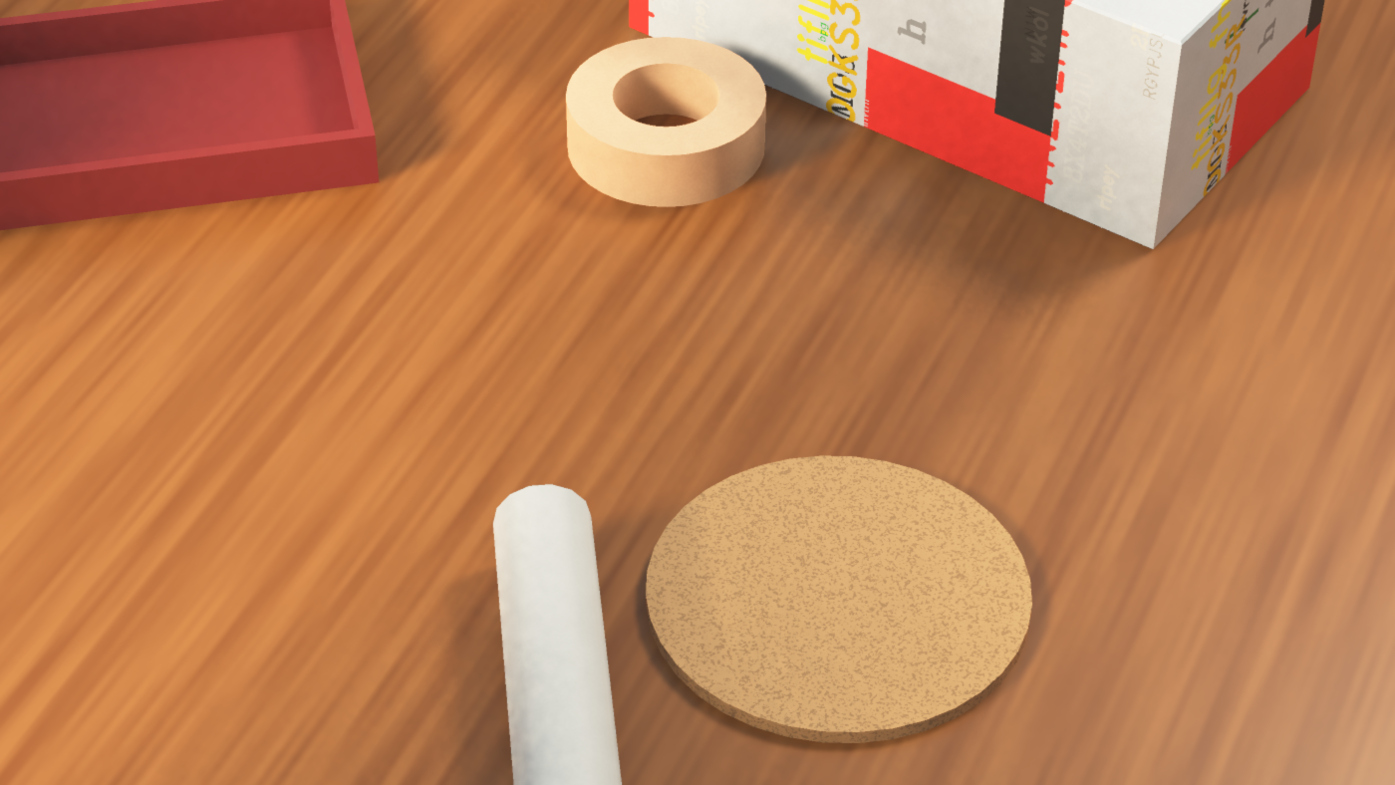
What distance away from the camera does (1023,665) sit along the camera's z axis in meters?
0.740

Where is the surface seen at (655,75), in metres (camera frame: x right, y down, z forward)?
(-0.013, -0.096, 0.901)

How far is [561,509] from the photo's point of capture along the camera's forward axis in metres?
0.746

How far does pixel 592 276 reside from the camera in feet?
2.798

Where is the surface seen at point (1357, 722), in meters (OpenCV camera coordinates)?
(0.161, 0.081, 0.727)

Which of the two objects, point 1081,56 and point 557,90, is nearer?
point 1081,56

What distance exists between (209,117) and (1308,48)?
33.5cm

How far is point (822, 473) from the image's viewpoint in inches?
30.94

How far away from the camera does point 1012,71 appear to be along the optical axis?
85.7 centimetres

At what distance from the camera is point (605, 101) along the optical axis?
88.4 centimetres

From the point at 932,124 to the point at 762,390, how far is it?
0.119 metres

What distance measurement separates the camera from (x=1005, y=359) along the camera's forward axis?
2.713 feet

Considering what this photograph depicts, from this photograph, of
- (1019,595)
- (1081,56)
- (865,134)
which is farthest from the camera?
(865,134)

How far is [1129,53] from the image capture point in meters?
0.827

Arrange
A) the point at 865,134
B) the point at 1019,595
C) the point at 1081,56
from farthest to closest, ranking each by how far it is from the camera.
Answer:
the point at 865,134, the point at 1081,56, the point at 1019,595

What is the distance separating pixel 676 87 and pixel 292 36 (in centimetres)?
12.6

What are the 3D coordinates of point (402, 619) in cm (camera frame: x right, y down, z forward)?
(-7.5, 5.7, 75.1)

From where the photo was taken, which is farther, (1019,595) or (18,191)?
(18,191)

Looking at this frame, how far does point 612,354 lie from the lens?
827 mm

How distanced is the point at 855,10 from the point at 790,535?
18.9 centimetres

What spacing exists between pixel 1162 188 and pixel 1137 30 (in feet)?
0.168

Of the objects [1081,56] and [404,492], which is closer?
[404,492]

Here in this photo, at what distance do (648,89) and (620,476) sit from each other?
0.161 metres
